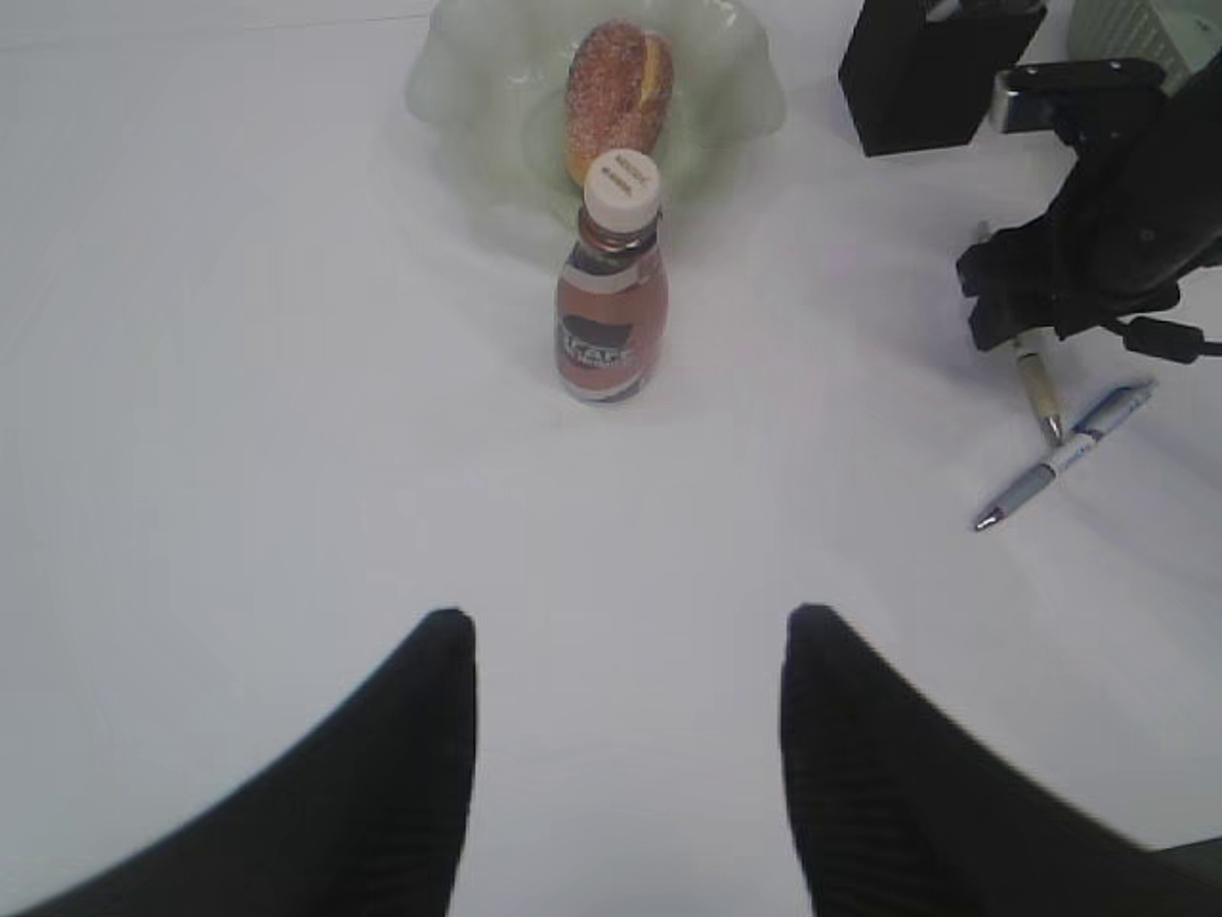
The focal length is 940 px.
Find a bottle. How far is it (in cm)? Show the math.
Position in the image: (613, 277)
Edge pixels: (562, 276), (665, 276)
Size in the image = 665 - 562 = 103 px
Actual size ≈ 4.9 cm
Distance = focal length * actual size / size in the image = 940 * 4.9 / 103 = 44.7 cm
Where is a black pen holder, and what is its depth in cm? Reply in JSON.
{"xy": [919, 77], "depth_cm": 54.6}
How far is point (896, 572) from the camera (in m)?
0.498
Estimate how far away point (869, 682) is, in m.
0.096
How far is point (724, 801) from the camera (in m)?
0.451
